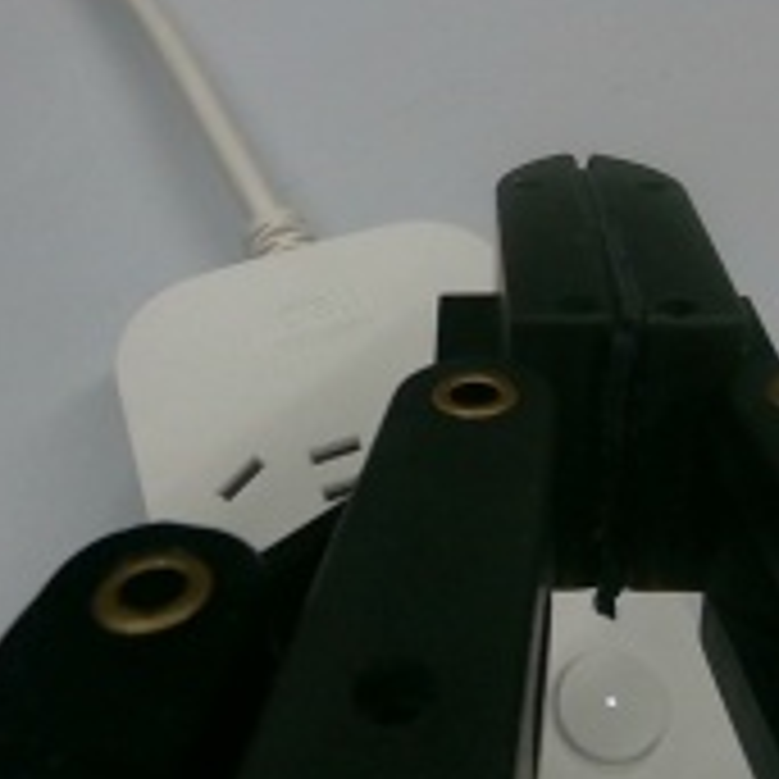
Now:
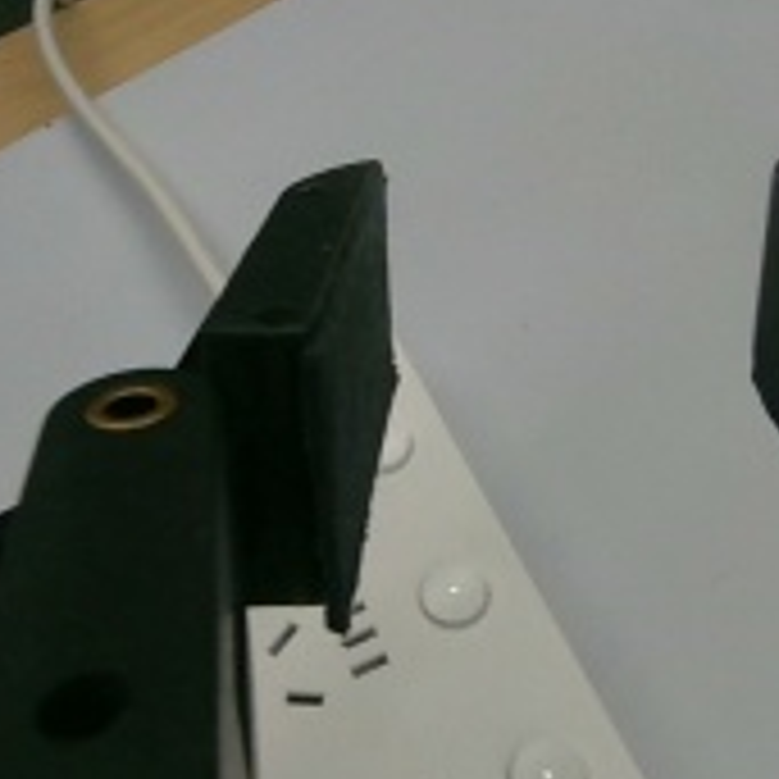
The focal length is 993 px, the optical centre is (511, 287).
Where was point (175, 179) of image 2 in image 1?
[177, 6]
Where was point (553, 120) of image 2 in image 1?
out of view
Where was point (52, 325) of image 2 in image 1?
out of view
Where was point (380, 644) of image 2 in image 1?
hidden
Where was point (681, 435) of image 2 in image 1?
out of view
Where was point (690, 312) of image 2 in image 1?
out of view
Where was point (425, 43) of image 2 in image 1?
out of view
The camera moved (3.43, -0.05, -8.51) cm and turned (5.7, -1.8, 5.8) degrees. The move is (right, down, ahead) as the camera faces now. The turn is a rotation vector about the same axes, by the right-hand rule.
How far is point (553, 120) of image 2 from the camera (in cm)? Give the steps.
Same point in image 1: out of view, so can't triangulate
Depth by eye ≈ 37.1 cm
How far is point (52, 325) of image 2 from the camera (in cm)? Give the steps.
Same point in image 1: out of view, so can't triangulate
Depth by eye ≈ 30.7 cm
